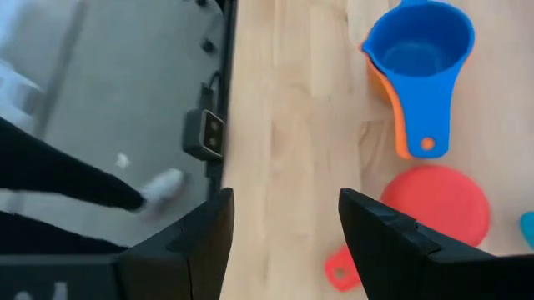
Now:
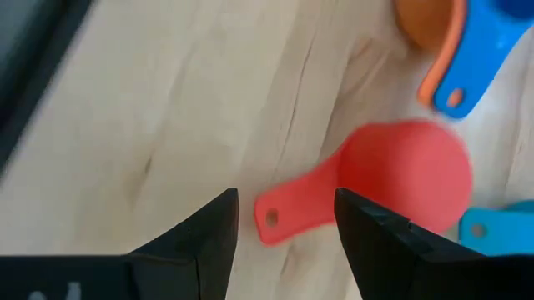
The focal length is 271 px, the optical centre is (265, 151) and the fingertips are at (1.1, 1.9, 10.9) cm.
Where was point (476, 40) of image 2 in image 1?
[414, 104]
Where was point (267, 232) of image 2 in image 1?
[338, 283]
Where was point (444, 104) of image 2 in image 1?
[420, 151]
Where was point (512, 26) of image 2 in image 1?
[438, 79]
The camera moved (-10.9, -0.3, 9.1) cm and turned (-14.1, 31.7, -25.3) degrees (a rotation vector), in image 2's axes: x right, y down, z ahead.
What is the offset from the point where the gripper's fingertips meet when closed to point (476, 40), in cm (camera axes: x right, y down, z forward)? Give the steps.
In image 1: (414, 104)
Lens distortion: small
Without the rotation = (414, 104) rotated by (14.1, -31.7, 25.3) degrees = (277, 76)
Disparity in x = 277 − 476 = -199 px
Pixels from centre = 277 − 265 = 12 px
Depth = (focal length × move right − pixels from centre × move ahead) ÷ disparity = (271 × (-10.9) − 12 × 9.1) ÷ (-199) = (-2953.9 − 109.2) ÷ (-199) = -3063.1 ÷ (-199) = 15.4 cm
Right of the camera = (x − centre x) × depth ÷ focal length = (476 − 265) × 15.4 ÷ 271 = 12.0 cm
Down from the camera = (y − centre y) × depth ÷ focal length = (40 − 151) × 15.4 ÷ 271 = -6.3 cm
Offset = (right, down, depth) − fingertips = (12.0, -6.3, 15.4) − (1.1, 1.9, 10.9) = (10.9, -8.2, 4.5) cm
Would the fingertips close on that exact spot? no
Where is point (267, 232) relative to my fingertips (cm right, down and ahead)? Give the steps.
In image 1: (338, 283)
Lens distortion: small
Without the rotation = (338, 283) rotated by (14.1, -31.7, 25.3) degrees = (140, 198)
Disparity in x = 140 − 267 = -127 px
Pixels from centre = 140 − 265 = -125 px
Depth = (focal length × move right − pixels from centre × move ahead) ÷ disparity = (271 × (-10.9) − (-125) × 9.1) ÷ (-127) = (-2953.9 − (-1137.5)) ÷ (-127) = -1816.4 ÷ (-127) = 14.3 cm
Right of the camera = (x − centre x) × depth ÷ focal length = (267 − 265) × 14.3 ÷ 271 = 0.1 cm
Down from the camera = (y − centre y) × depth ÷ focal length = (232 − 151) × 14.3 ÷ 271 = 4.3 cm
Offset = (right, down, depth) − fingertips = (0.1, 4.3, 14.3) − (1.1, 1.9, 10.9) = (-1.0, 2.4, 3.4) cm
Would the fingertips close on that exact spot? no
